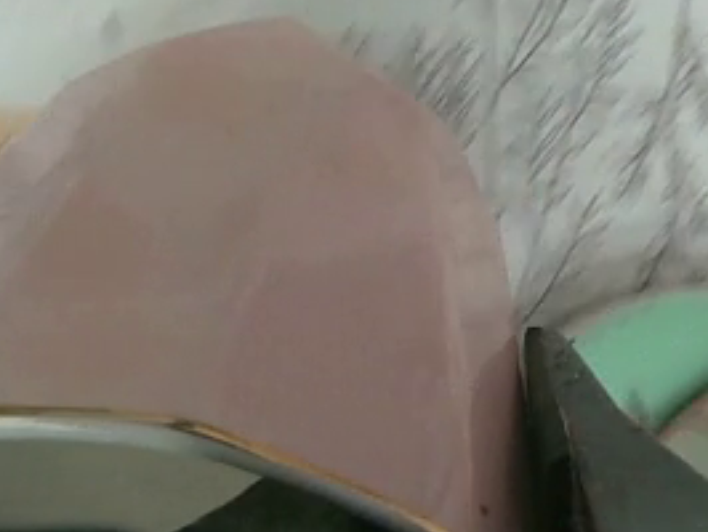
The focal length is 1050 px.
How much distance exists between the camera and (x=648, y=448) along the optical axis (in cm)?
9.5

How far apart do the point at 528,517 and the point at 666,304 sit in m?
0.14

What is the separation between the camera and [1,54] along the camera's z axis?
0.18m

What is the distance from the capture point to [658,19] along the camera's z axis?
215mm

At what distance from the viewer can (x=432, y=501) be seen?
0.297ft

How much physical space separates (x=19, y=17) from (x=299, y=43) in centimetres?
4.7

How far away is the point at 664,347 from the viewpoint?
24.3cm

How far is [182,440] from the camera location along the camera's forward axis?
87 mm

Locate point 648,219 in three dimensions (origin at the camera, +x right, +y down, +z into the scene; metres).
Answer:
(0.068, -0.011, 0.234)

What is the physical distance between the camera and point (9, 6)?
0.590 feet

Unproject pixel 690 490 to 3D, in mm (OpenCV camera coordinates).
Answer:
(28, 19, 84)

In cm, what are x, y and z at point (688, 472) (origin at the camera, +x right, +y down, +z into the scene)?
(2.9, 1.8, 9.0)

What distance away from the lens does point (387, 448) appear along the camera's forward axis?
0.09 m

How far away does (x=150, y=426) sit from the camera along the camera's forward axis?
0.282 feet
